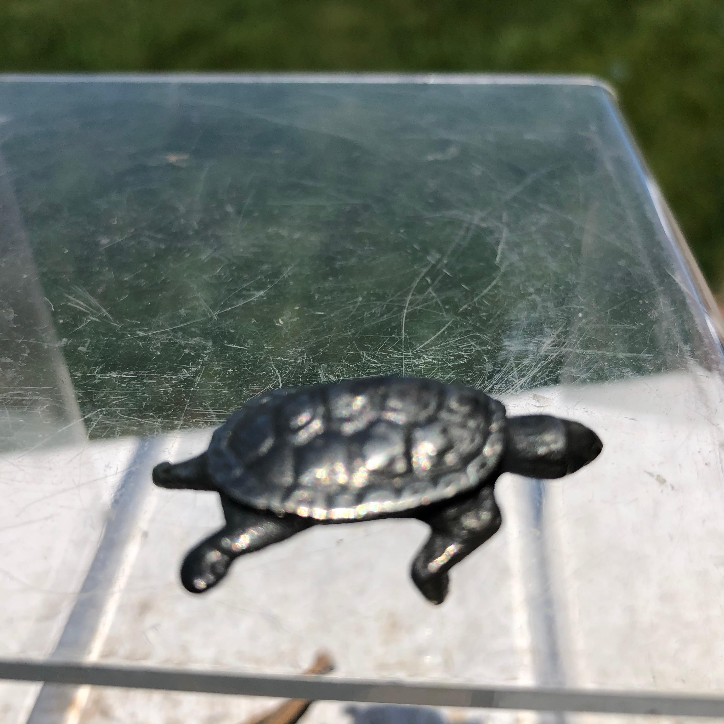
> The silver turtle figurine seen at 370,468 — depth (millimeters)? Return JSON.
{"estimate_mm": 84}
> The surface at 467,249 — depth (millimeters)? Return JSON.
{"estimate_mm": 111}
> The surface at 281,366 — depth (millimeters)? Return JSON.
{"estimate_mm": 96}
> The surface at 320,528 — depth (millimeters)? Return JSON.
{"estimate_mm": 84}
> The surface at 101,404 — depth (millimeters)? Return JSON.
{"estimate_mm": 92}
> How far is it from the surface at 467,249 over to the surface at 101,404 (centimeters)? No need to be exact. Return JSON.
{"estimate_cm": 4}
